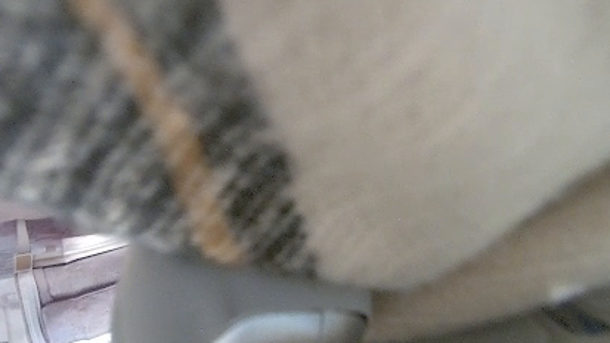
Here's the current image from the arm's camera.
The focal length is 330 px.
Checking: how far is the spot at pixel (55, 299) from my camera right now?
Answer: The spot at pixel (55, 299) is at a depth of 44.8 centimetres.
Checking: how far is the spot at pixel (25, 225) from my camera right now?
Answer: The spot at pixel (25, 225) is at a depth of 45.1 centimetres.
Checking: how far is the spot at pixel (37, 286) from my camera right now?
Answer: The spot at pixel (37, 286) is at a depth of 44.3 centimetres.
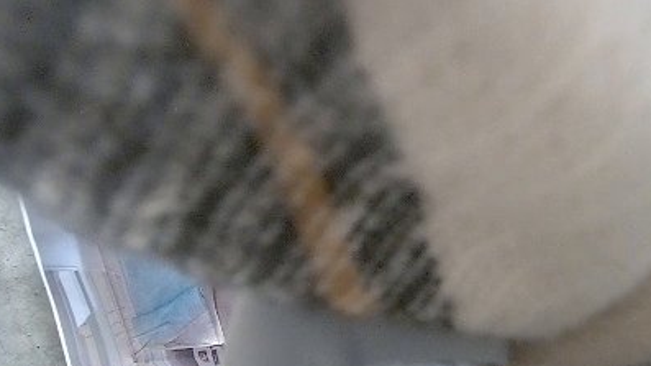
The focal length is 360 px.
Checking: how far is the spot at pixel (92, 317) from my camera right now?
Answer: The spot at pixel (92, 317) is at a depth of 89.1 centimetres.
Checking: how far is the spot at pixel (51, 324) from my camera right now?
Answer: The spot at pixel (51, 324) is at a depth of 93.7 centimetres.
Checking: how far is the spot at pixel (12, 286) from my camera right now?
Answer: The spot at pixel (12, 286) is at a depth of 90.7 centimetres.
